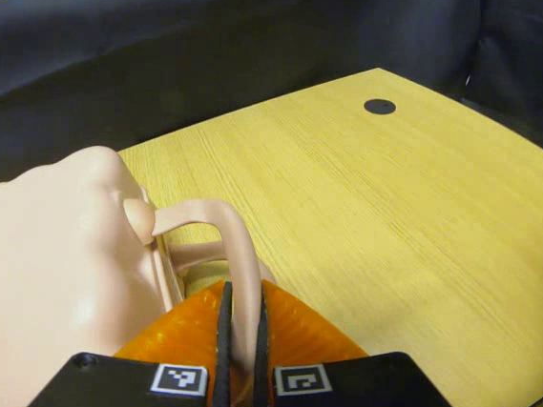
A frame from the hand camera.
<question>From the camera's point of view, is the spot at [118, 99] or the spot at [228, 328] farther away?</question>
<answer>spot at [118, 99]</answer>
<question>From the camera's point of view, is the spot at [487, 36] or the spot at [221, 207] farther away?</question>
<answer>spot at [487, 36]</answer>
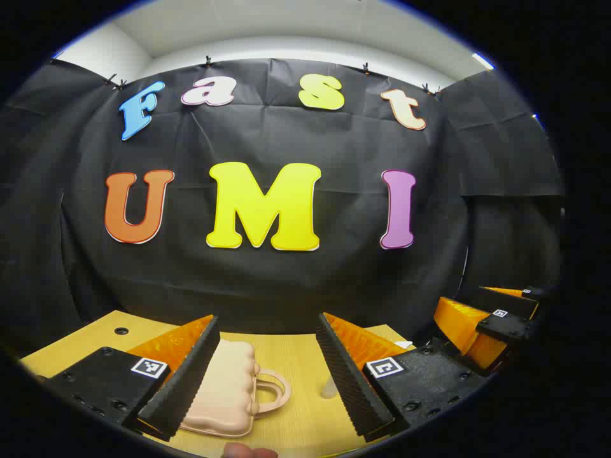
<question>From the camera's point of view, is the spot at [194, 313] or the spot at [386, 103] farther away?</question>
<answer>spot at [386, 103]</answer>
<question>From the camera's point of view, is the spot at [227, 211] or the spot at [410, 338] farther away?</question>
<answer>spot at [410, 338]</answer>
